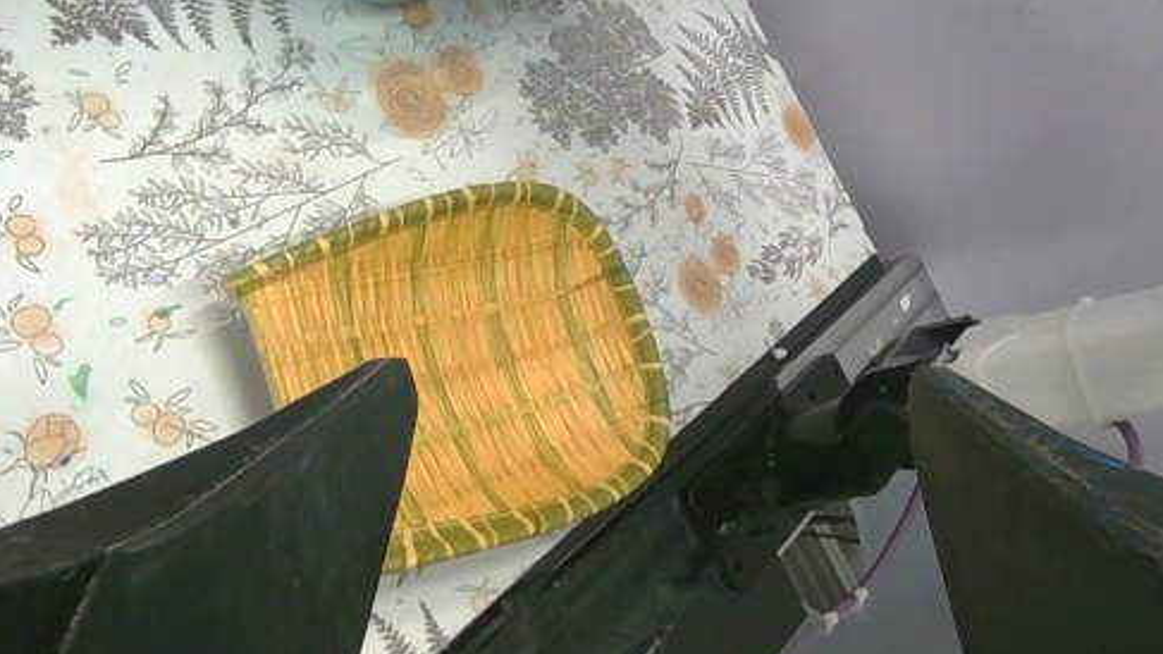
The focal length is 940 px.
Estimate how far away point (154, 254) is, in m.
0.37
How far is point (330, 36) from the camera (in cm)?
46.7
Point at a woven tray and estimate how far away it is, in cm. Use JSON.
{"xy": [497, 285], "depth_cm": 47.8}
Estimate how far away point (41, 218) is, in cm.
34.7
